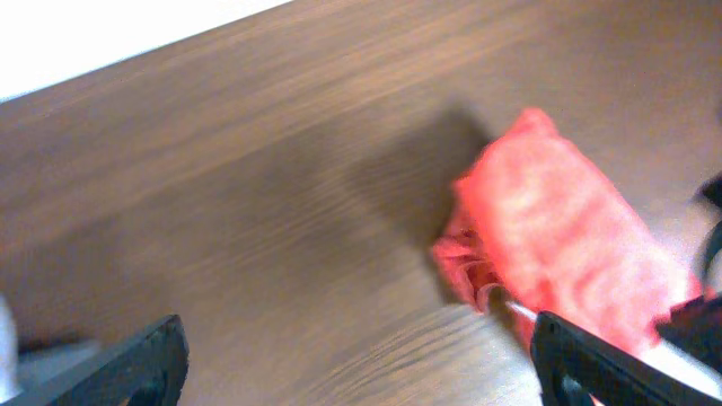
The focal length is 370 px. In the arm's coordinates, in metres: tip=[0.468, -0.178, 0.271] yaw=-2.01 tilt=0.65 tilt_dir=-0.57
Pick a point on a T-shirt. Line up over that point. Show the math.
T-shirt: at (564, 230)
Where the gripper would land: (333, 288)
Gap right in the image: about 0.214 m
Gap up in the image: about 0.056 m
Image right, in the arm's axes = (cos(yaw), sin(yaw)) = (cos(-2.01), sin(-2.01)) = (-0.425, -0.905)
Image up, in the arm's axes = (-sin(yaw), cos(yaw)) = (0.905, -0.425)
Move = gap right * image right + gap up * image up = 0.214 * (-0.425, -0.905) + 0.056 * (0.905, -0.425) = (-0.040, -0.217) m
Target = tip + move = (0.468, -0.178) + (-0.040, -0.217) = (0.428, -0.395) m
Length of the move = sqrt((-0.040)^2 + (-0.217)^2) = 0.221 m
Lined up to begin with (within 0.02 m)? 0.221 >= 0.02, so no
